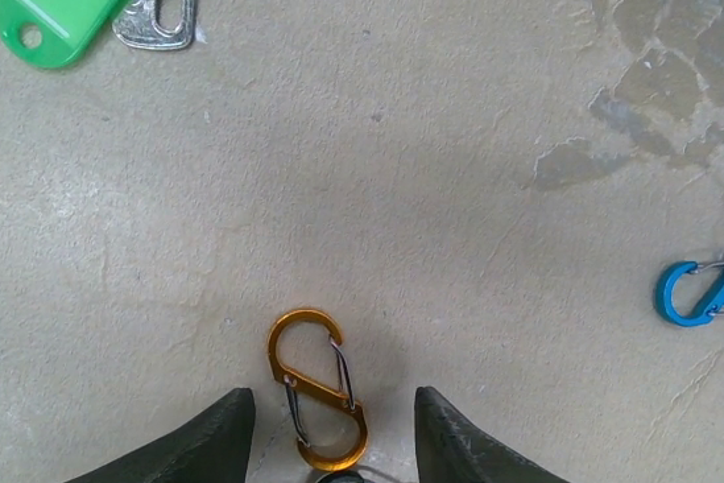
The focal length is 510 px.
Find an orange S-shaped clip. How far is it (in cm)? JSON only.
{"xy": [297, 383], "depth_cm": 15.3}
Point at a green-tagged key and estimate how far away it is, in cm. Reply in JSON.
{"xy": [48, 29], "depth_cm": 12.4}
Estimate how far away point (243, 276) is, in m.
0.146
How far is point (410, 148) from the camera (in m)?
0.149
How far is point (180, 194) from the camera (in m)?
0.139
